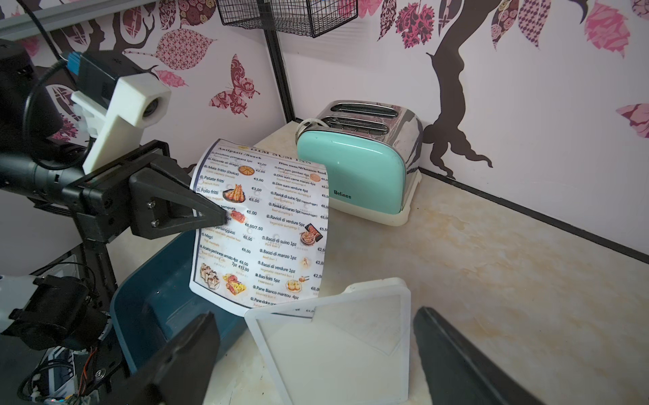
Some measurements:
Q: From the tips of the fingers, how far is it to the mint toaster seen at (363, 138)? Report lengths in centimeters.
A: 37.5
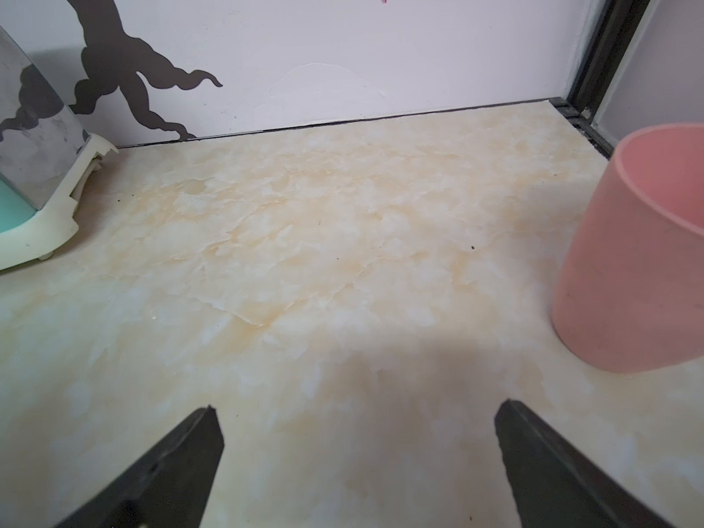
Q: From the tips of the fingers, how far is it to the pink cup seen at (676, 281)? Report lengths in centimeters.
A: 12.5
